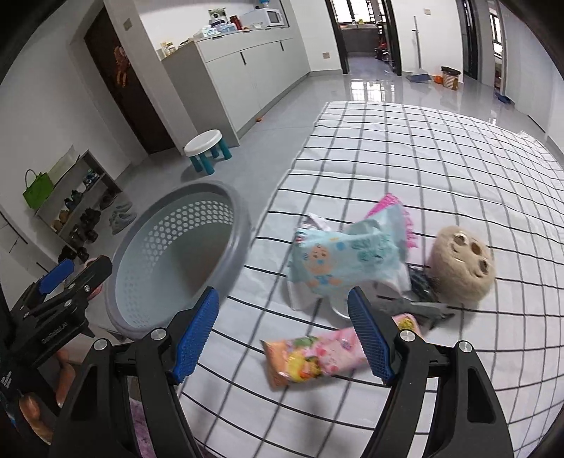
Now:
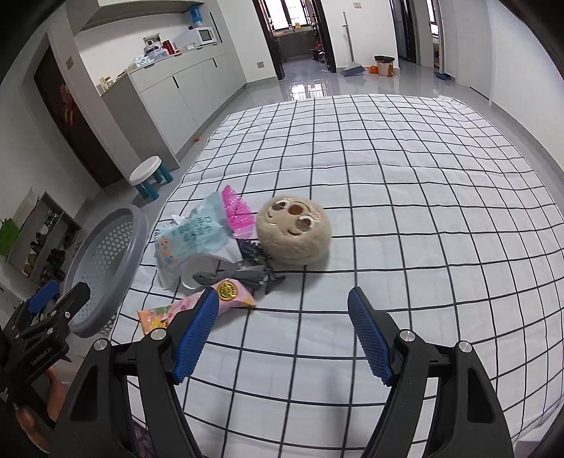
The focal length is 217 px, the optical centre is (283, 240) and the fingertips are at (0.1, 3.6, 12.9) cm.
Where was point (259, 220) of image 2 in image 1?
[441, 250]
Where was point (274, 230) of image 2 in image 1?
[462, 268]
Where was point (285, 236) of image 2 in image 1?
[471, 277]
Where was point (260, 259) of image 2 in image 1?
[430, 292]
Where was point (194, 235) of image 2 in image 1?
[378, 256]
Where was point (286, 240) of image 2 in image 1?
[473, 282]
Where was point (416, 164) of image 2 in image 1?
[526, 211]
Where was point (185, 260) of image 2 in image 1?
[351, 284]
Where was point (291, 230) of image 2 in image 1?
[476, 271]
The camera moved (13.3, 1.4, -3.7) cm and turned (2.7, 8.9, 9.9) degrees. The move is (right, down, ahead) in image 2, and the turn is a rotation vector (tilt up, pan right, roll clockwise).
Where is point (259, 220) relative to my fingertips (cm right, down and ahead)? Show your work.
Match in image 1: (441, 250)
Lens distortion: too large to triangulate
Estimated depth ~ 20.0 cm
Right of the camera = (x - centre x) * depth / focal length = (259 - 283) * 20.0 / 217 = -2.2 cm
Down from the camera = (y - centre y) * depth / focal length = (220 - 240) * 20.0 / 217 = -1.8 cm
Offset = (right, down, depth) - fingertips = (-2.2, -1.8, 20.0) - (0.1, 3.6, 12.9) = (-2.3, -5.4, 7.1) cm
If I closed now, would that point be between the fingertips? no
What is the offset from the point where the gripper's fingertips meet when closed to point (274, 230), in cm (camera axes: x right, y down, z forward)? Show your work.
Match in image 1: (462, 268)
Lens distortion: too large to triangulate
Estimated depth ~ 18.5 cm
Right of the camera = (x - centre x) * depth / focal length = (274 - 283) * 18.5 / 217 = -0.8 cm
Down from the camera = (y - centre y) * depth / focal length = (230 - 240) * 18.5 / 217 = -0.9 cm
Offset = (right, down, depth) - fingertips = (-0.8, -0.9, 18.5) - (0.1, 3.6, 12.9) = (-0.9, -4.5, 5.6) cm
If I closed now, would that point be between the fingertips? no
